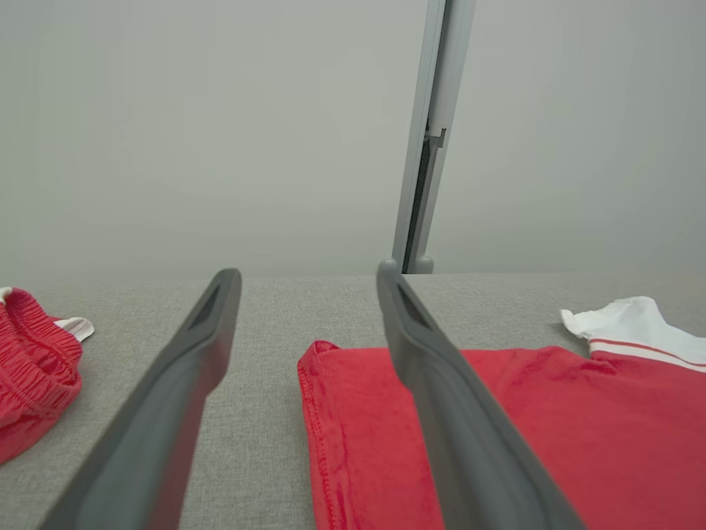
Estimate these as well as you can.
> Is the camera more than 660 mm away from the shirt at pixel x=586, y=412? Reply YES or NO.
NO
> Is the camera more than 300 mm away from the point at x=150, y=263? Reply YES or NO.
YES
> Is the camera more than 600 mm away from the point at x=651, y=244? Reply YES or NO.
YES
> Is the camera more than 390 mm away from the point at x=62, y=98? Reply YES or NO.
YES
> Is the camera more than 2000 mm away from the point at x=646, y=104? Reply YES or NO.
NO
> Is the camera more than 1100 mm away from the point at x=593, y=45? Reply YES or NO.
NO
